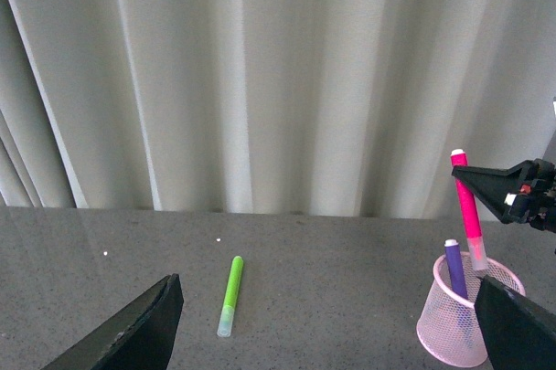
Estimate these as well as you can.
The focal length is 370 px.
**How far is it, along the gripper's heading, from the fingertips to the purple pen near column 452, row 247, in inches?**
9.7 in.

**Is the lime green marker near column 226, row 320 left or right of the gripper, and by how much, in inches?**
Left 3.4 in.

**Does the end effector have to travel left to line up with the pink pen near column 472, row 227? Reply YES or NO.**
NO.

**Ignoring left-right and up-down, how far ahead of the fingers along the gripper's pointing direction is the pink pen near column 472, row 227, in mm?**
220 mm.

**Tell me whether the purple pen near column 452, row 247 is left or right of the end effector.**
Right.

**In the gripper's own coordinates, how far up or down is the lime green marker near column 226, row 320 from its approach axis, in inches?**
Down 10.1 in.

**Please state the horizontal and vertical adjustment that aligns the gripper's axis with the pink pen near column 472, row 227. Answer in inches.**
Right 6.5 in, down 4.6 in.

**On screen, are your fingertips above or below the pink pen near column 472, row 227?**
Below.

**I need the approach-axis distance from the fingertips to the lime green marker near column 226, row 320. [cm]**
23.3 cm.

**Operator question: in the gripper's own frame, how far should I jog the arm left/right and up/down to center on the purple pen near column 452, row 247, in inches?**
Right 6.5 in, down 6.3 in.

